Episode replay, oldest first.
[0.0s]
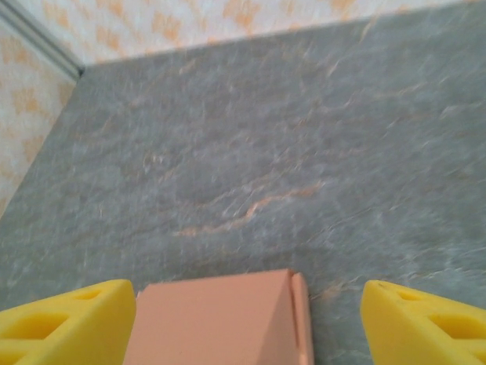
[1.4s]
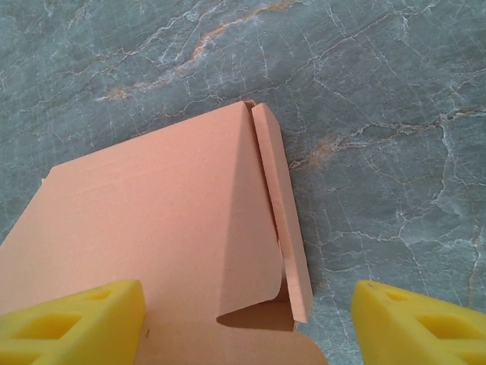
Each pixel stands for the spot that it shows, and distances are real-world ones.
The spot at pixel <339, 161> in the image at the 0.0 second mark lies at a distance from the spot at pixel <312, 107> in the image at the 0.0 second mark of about 0.083 meters.
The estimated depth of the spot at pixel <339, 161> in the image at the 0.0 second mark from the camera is 0.316 meters.
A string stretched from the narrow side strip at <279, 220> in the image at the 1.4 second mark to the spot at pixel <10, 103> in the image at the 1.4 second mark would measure 0.299 meters.
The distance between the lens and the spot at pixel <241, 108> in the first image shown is 0.406 meters.
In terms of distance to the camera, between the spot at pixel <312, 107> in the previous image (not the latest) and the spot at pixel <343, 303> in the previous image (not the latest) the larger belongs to the spot at pixel <312, 107> in the previous image (not the latest).
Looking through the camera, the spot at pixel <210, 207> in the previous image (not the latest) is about 0.354 meters away.
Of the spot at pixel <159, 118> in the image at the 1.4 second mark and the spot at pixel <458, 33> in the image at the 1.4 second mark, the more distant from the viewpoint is the spot at pixel <159, 118> in the image at the 1.4 second mark.
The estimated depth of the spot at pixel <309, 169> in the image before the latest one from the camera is 0.325 meters.
